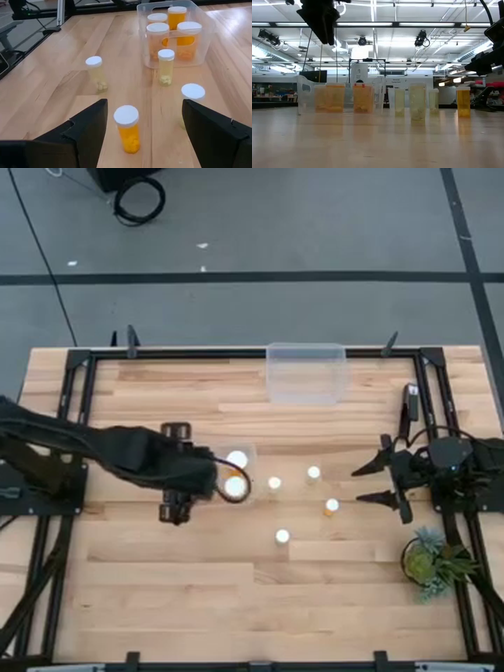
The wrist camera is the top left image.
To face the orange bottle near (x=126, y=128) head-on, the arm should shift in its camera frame down.
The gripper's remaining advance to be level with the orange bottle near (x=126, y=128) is 1.5 inches.
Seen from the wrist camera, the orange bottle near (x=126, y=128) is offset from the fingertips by 0.6 inches to the left.
